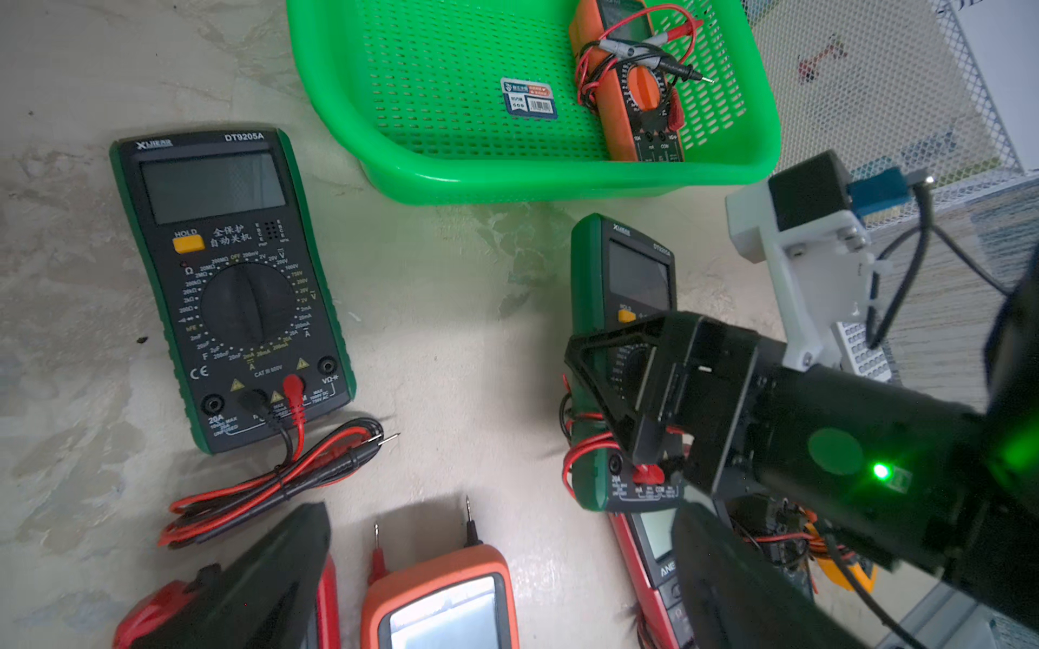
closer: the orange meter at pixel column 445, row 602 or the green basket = orange meter
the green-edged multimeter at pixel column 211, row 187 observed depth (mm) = 204
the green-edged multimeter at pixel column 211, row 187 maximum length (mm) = 158
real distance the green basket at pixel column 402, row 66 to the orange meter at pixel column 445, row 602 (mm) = 343
